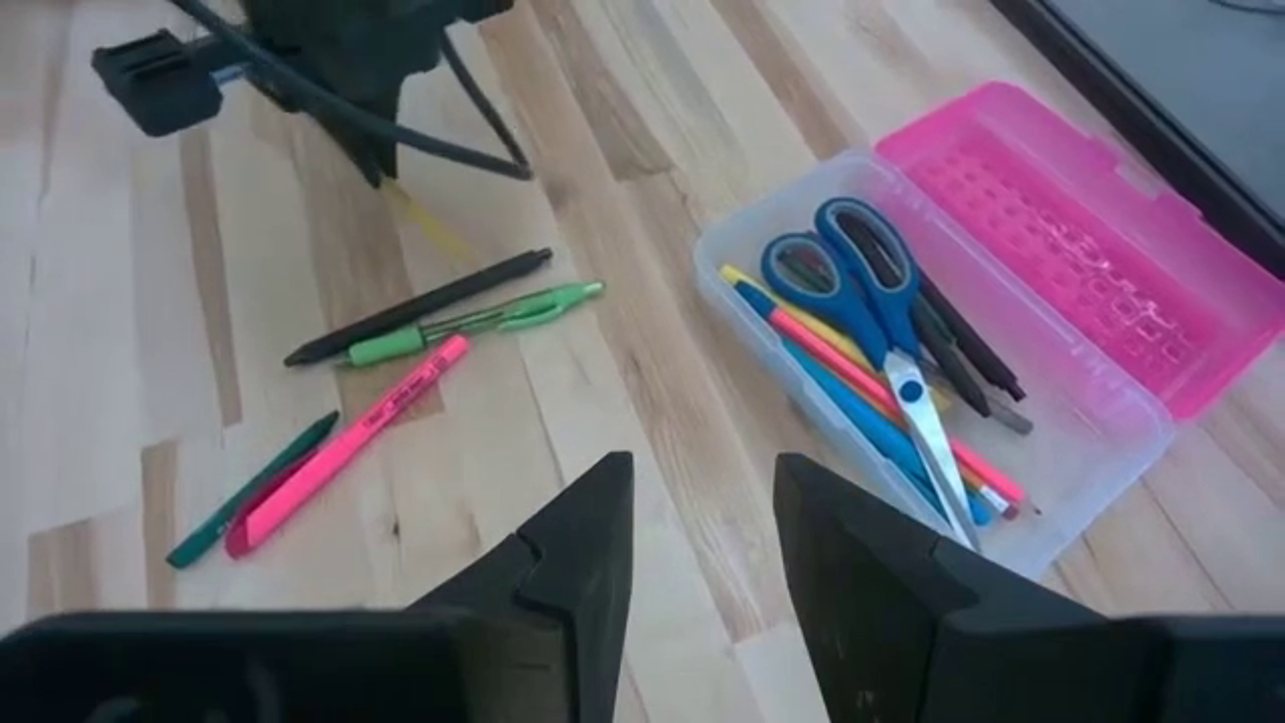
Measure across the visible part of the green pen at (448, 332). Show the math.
Real span ≈ 13.8 cm
Endpoints: (342, 362), (603, 290)
Span in pixels = √((603 − 342)² + (362 − 290)²) = 271 px
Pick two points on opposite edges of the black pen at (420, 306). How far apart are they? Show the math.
Real span ≈ 14.5 cm
Endpoints: (286, 363), (551, 252)
Span in pixels = √((551 − 286)² + (363 − 252)²) = 287 px
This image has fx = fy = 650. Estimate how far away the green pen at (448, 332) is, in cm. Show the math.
Distance from the camera = focal length × real span ÷ span in pixels = 650 × 13.8 ÷ 271 = 33.1 cm
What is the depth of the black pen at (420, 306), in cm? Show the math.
Distance from the camera = focal length × real span ÷ span in pixels = 650 × 14.5 ÷ 287 = 32.8 cm
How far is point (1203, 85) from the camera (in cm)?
48.0
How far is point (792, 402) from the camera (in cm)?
33.4
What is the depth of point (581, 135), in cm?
41.4
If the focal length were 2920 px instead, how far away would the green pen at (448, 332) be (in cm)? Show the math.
Distance from the camera = focal length × real span ÷ span in pixels = 2920 × 13.8 ÷ 271 = 148.7 cm
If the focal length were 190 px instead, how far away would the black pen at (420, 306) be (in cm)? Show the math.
Distance from the camera = focal length × real span ÷ span in pixels = 190 × 14.5 ÷ 287 = 9.6 cm
